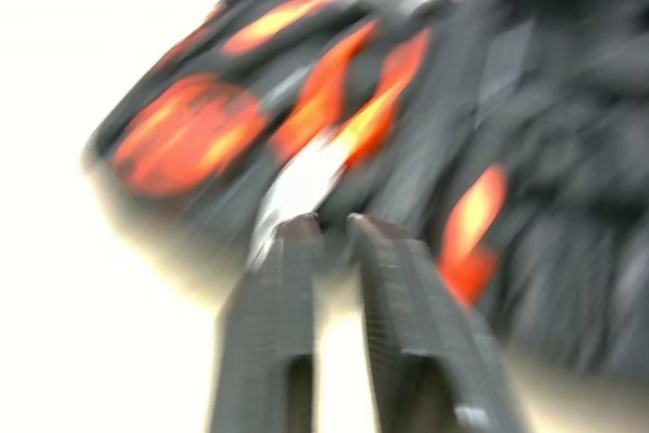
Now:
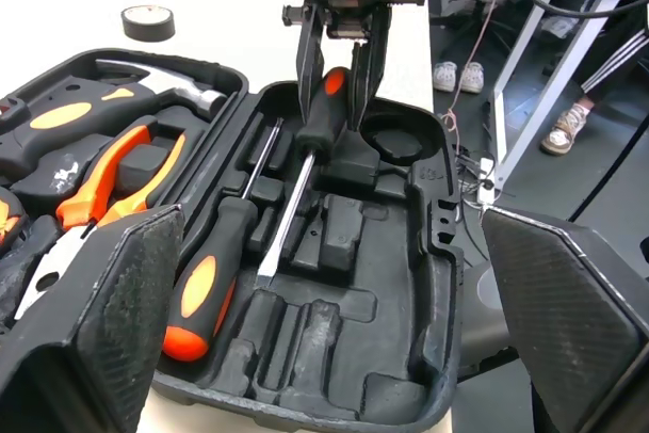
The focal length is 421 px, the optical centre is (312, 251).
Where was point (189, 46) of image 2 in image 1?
out of view
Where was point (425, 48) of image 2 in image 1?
out of view
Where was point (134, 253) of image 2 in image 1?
on the gripper
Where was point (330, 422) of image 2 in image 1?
out of view
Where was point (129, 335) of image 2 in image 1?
on the gripper
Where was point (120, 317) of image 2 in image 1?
on the gripper
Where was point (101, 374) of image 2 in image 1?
on the gripper
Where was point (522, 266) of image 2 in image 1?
on the gripper
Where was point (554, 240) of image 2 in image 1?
on the gripper
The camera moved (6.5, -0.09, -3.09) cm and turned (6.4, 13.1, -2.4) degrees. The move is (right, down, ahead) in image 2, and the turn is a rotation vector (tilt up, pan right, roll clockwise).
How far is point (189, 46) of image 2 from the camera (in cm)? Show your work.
Same point in image 1: out of view, so can't triangulate
Depth ≈ 40.3 cm
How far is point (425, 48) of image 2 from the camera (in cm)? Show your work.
Same point in image 1: out of view, so can't triangulate
Depth ≈ 44.7 cm
